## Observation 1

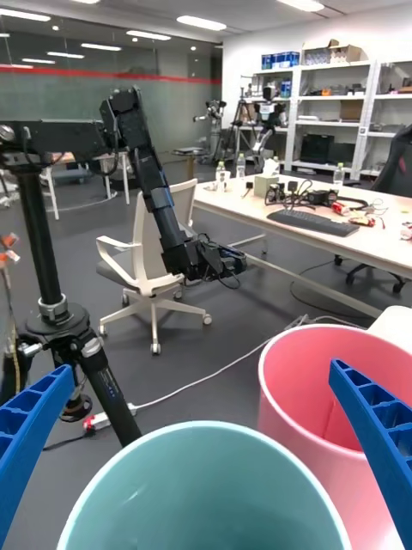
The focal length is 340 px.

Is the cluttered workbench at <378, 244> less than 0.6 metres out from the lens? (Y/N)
N
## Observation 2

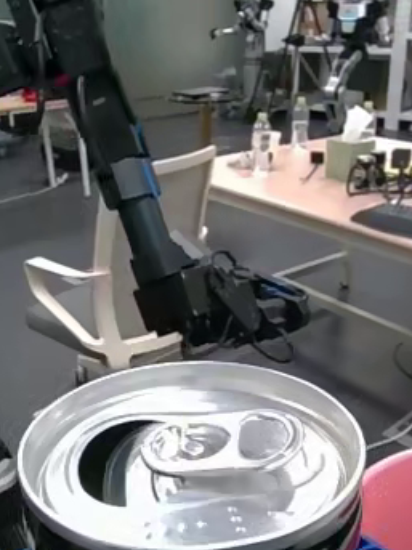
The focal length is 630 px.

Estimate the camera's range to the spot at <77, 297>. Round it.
1.9 metres
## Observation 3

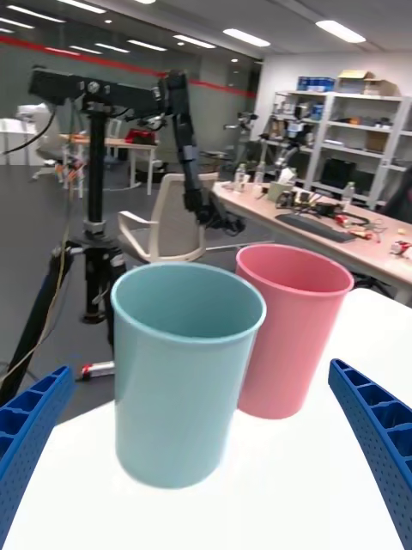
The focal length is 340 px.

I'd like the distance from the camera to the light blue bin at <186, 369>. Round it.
0.3 metres
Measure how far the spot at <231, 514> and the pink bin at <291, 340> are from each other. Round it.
0.2 metres
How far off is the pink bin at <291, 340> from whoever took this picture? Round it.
0.4 metres
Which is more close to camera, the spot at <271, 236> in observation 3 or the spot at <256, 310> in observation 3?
the spot at <256, 310> in observation 3
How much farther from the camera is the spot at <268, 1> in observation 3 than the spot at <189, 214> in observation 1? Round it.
3.3 metres
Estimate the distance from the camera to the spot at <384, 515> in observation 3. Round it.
0.4 metres
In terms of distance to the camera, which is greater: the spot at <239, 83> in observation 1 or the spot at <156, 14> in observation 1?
the spot at <239, 83> in observation 1
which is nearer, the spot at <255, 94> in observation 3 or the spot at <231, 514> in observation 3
the spot at <231, 514> in observation 3
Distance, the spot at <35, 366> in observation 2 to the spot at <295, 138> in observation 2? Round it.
1.4 metres
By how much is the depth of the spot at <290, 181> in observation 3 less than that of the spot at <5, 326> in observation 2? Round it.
0.5 metres
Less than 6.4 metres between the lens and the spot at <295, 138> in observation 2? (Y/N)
Y
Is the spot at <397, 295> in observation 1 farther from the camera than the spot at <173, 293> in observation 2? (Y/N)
Y
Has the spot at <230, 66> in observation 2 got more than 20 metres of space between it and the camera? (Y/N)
N
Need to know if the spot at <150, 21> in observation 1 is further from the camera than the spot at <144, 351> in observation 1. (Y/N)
Y
